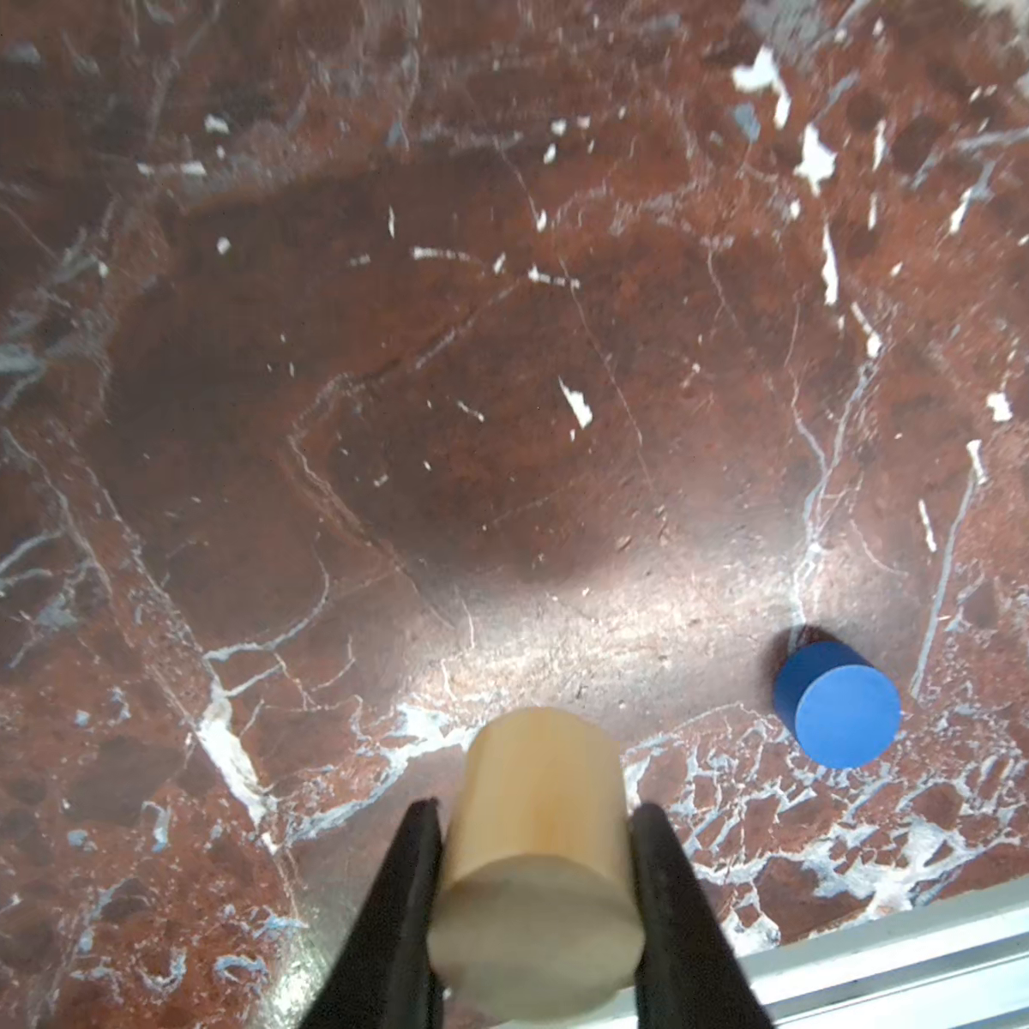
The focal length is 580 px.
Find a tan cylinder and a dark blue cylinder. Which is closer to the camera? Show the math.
Tan cylinder: at (536, 857), depth ≈ 7.6 cm
Dark blue cylinder: at (839, 712), depth ≈ 16.1 cm
Compare the depths: 7.6 < 16.1
Answer: tan cylinder
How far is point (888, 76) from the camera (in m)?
0.144
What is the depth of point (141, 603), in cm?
16.2
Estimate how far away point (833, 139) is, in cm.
14.7
